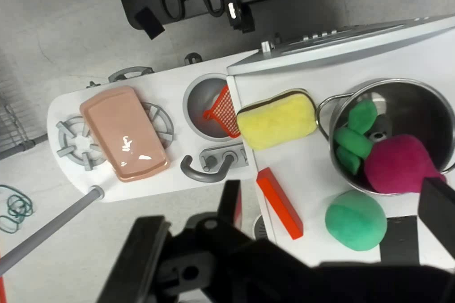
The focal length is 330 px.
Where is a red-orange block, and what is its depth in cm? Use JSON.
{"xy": [280, 203], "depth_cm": 38.4}
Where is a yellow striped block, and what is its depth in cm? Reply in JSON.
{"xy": [280, 120], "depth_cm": 33.2}
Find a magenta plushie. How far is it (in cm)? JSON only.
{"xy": [396, 162], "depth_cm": 30.7}
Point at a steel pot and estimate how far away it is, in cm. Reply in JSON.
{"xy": [421, 107], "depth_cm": 32.9}
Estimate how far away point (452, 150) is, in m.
0.318
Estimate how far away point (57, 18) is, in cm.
117.8
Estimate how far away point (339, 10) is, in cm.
104.2
